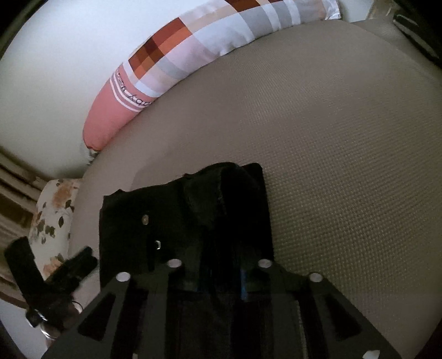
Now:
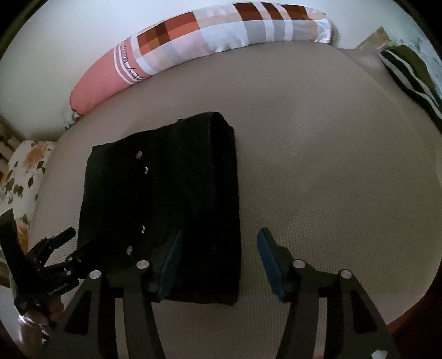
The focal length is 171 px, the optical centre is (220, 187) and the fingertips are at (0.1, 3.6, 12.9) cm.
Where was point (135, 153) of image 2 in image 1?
[141, 216]
